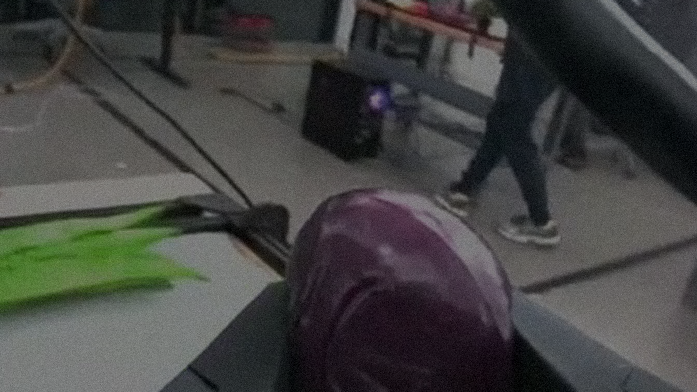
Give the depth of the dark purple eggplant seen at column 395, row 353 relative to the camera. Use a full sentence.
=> The distance from the camera to the dark purple eggplant seen at column 395, row 353 is 0.08 m.
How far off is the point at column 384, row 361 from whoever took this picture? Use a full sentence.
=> Along the camera's viewing axis, the point at column 384, row 361 is 0.08 m out.
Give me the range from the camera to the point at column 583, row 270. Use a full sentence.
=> The point at column 583, row 270 lies at roughly 2.98 m from the camera.
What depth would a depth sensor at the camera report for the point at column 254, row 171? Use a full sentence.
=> Looking through the camera, the point at column 254, row 171 is about 3.32 m away.
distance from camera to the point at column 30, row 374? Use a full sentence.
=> The depth of the point at column 30, row 374 is 0.51 m.
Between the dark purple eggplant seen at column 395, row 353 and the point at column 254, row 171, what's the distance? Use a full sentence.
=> The actual distance between the dark purple eggplant seen at column 395, row 353 and the point at column 254, row 171 is close to 3.27 m.
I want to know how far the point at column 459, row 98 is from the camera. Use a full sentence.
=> As far as I can tell, the point at column 459, row 98 is 3.54 m from the camera.
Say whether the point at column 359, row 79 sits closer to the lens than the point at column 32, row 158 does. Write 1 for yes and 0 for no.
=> 0
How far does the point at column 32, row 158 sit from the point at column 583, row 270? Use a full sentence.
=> The actual distance between the point at column 583, row 270 and the point at column 32, row 158 is close to 2.48 m.
